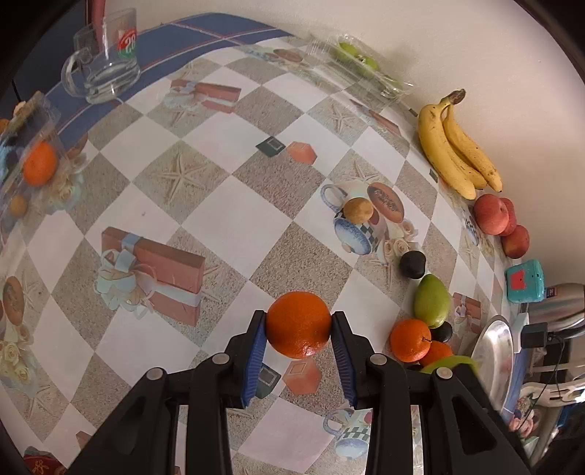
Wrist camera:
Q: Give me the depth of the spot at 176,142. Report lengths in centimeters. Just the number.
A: 16.8
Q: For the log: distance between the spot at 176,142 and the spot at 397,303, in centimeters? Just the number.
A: 26.3
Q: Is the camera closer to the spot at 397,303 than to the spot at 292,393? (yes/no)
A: no
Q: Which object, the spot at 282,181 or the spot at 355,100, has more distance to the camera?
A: spot at 355,100
